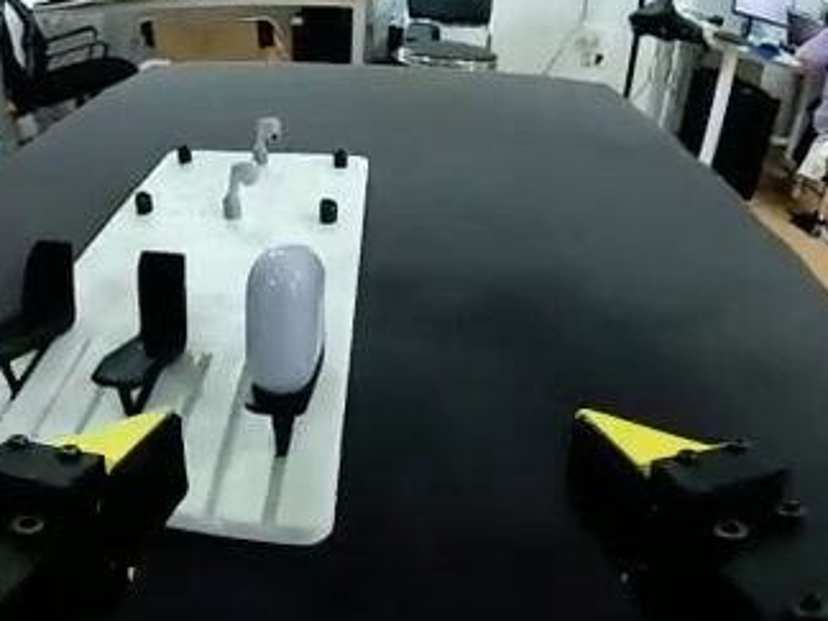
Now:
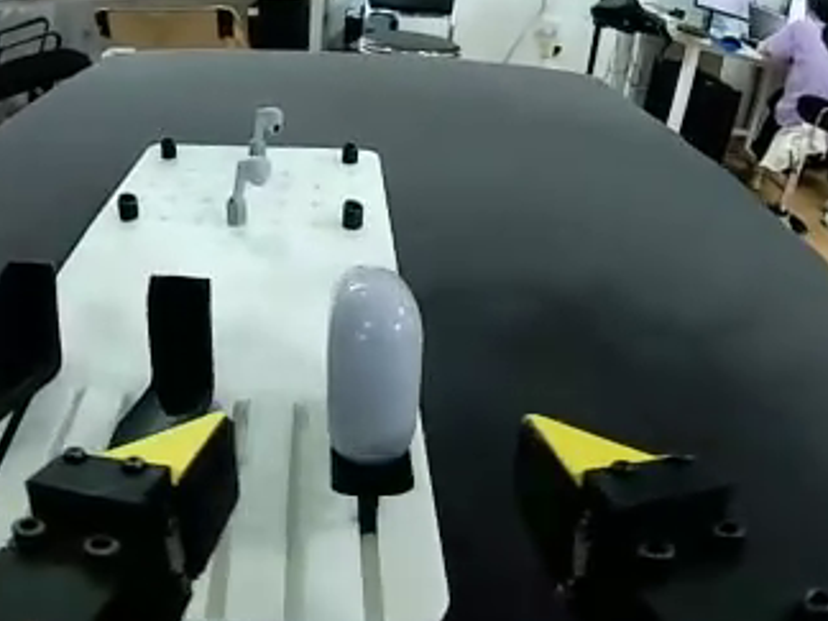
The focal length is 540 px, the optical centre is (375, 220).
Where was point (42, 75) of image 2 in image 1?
[90, 82]
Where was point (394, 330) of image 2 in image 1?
[291, 288]
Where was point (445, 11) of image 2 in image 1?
[483, 21]
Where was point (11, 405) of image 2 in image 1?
[35, 343]
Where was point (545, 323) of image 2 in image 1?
[483, 306]
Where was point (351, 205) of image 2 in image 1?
[327, 203]
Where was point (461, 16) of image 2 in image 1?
[498, 25]
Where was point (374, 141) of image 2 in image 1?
[366, 148]
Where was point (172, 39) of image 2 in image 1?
[211, 50]
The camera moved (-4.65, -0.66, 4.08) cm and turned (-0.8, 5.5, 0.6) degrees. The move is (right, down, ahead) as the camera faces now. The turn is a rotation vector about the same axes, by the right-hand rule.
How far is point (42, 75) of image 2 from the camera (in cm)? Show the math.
Same point in image 1: (90, 82)
Lens distortion: too large to triangulate
Depth: about 186.6 cm
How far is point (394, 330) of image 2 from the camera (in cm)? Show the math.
Same point in image 1: (291, 288)
Lens distortion: small
With the camera's turn undone = (291, 288) rotated by (0.8, -5.5, -0.6) degrees = (238, 283)
Shift in x = 238 - 394 = -156 px
Pixels from centre = 238 - 375 = -137 px
Depth = (focal length * move right - pixels from centre * move ahead) / shift = (540 * (-4.65) - (-137) * 4.08) / (-156) = (-2511 - (-558.96)) / (-156) = -1952.04 / (-156) = 12.5 cm
